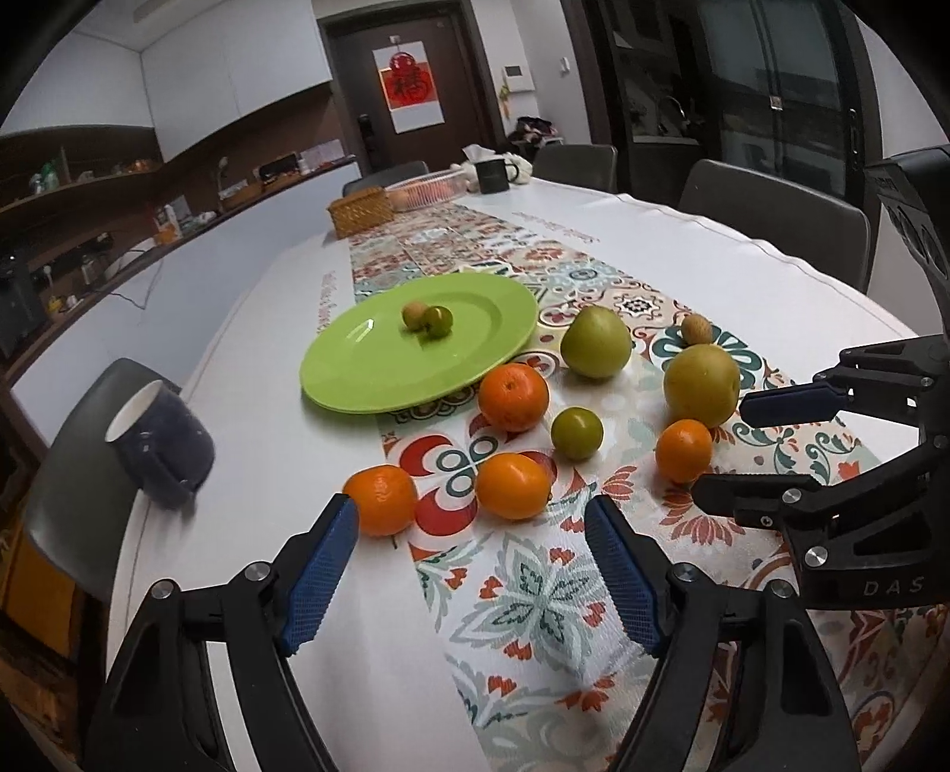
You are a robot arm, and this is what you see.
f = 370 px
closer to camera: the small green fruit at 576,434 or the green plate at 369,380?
The small green fruit is closest.
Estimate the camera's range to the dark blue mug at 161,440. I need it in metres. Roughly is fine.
Close to 0.21 m.
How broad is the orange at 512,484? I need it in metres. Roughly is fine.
I'd say 0.04 m.
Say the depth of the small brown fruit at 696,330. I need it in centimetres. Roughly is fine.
23 cm or so.
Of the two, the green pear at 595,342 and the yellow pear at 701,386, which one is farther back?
The green pear is the more distant one.
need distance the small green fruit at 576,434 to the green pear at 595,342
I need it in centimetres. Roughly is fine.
Roughly 7 cm.
